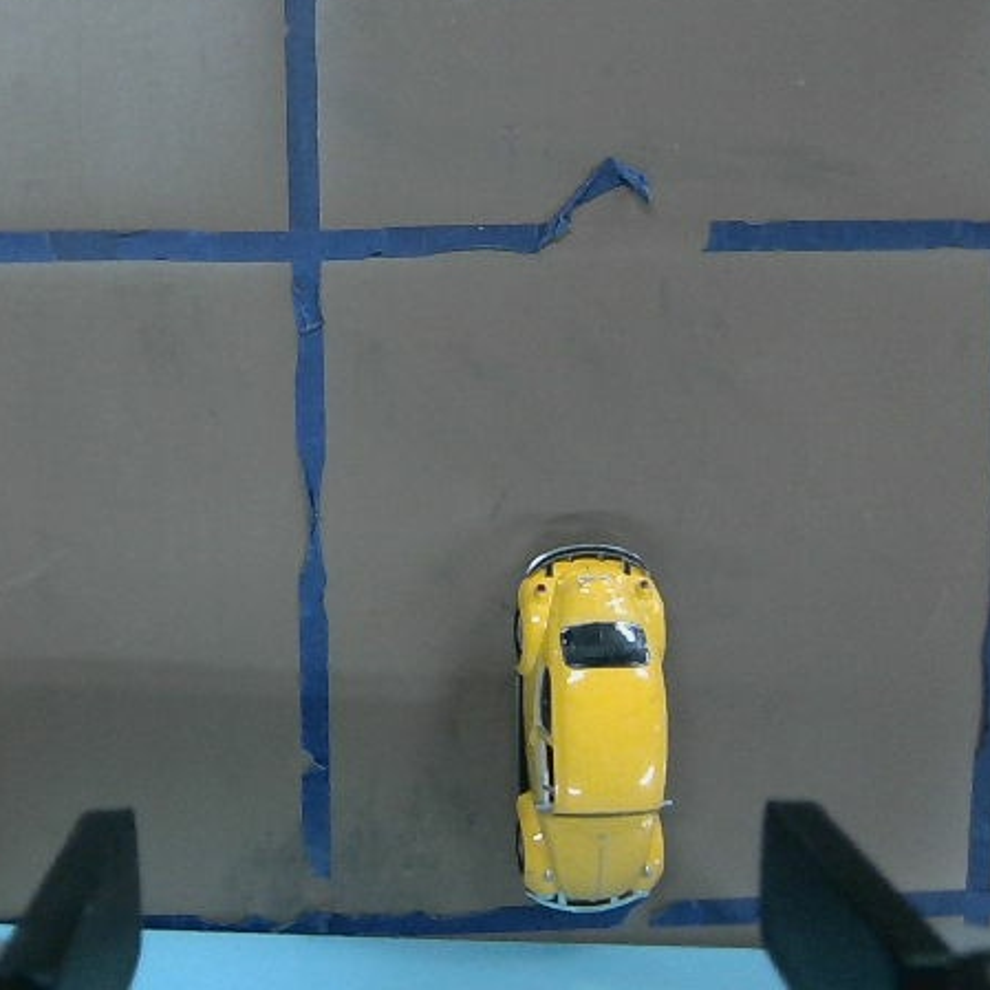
How big is the yellow beetle car along its longest side in mm? No need to be exact.
121 mm
Test: the yellow beetle car width greater than 100 mm?
no
distance camera the yellow beetle car
Report lengths in mm. No need to be exact.
322 mm
